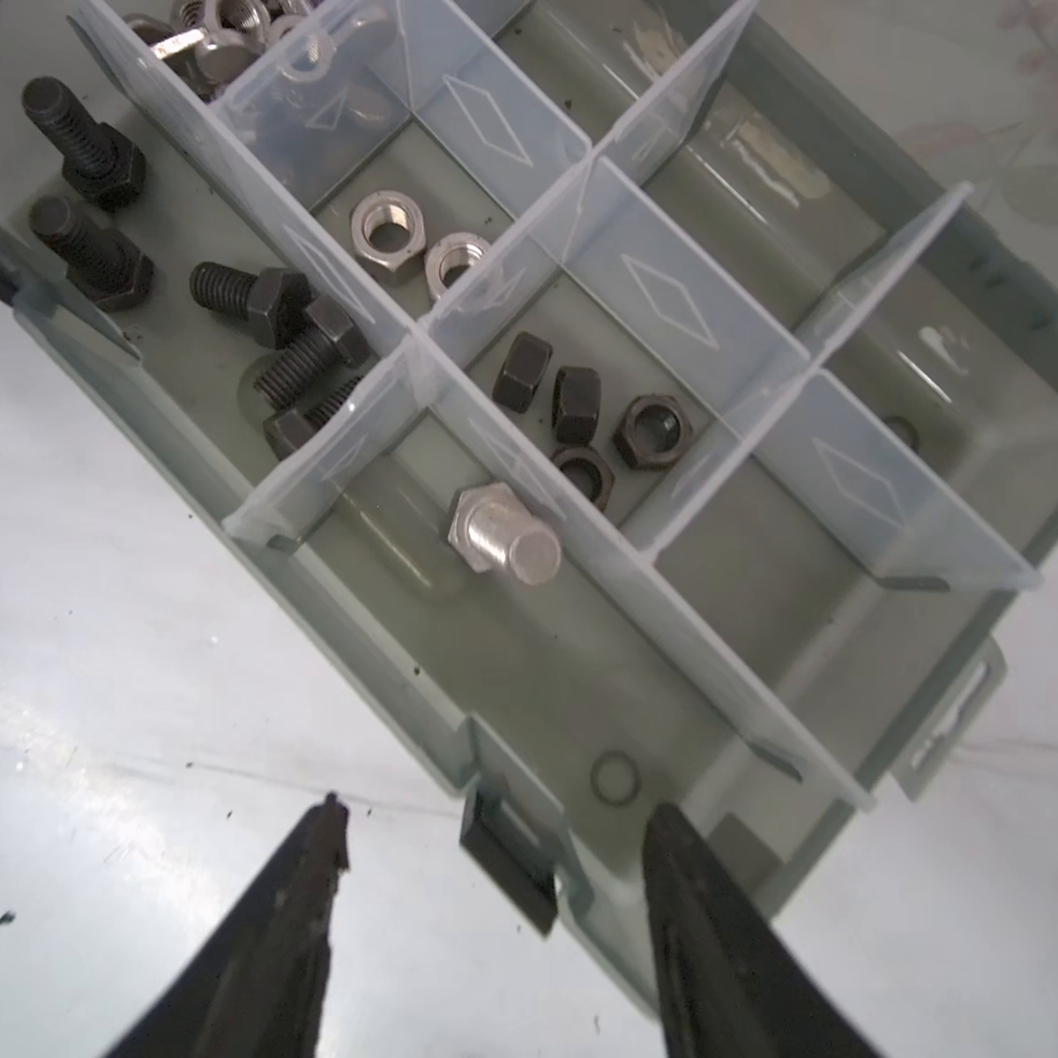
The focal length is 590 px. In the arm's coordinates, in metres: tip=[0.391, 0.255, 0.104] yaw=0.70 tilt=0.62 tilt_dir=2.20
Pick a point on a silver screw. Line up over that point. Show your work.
Silver screw: pixel (501, 538)
Spot straight below the gripper: (472, 759)
Offset right in the picture ≈ 0.009 m
Offset up in the picture ≈ 0.051 m
Picture right, in the arm's axes = (cos(yaw), sin(yaw)) = (cos(0.70), sin(0.70)) = (0.765, 0.644)
Picture up, in the arm's axes = (-sin(yaw), cos(yaw)) = (-0.644, 0.765)
Move = offset right × picture right + offset up × picture up = 0.009 × (0.765, 0.644) + 0.051 × (-0.644, 0.765) = (-0.026, 0.045) m
Goal = tip + move = (0.391, 0.255) + (-0.026, 0.045) = (0.365, 0.300) m
Distance to move = √((-0.026)² + 0.045²) = 0.052 m
Lined up to begin with (within 0.02 m)? 0.052 ≥ 0.02, so no
